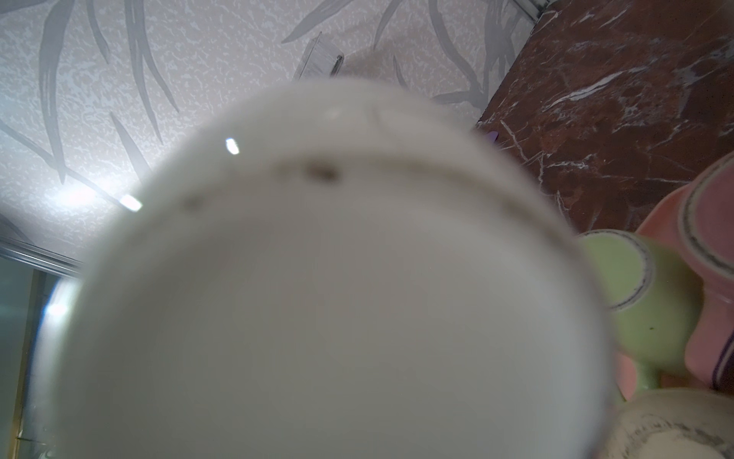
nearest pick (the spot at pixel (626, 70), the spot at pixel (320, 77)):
the spot at pixel (626, 70)
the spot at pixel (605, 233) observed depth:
7.1 inches
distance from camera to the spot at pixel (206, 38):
21.0 inches
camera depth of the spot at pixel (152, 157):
23.7 inches
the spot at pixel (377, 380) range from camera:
2.4 inches
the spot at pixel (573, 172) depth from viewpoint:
13.2 inches
